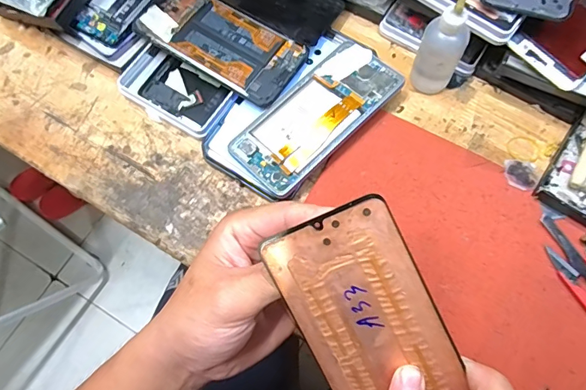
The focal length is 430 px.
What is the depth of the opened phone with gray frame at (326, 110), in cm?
37.8
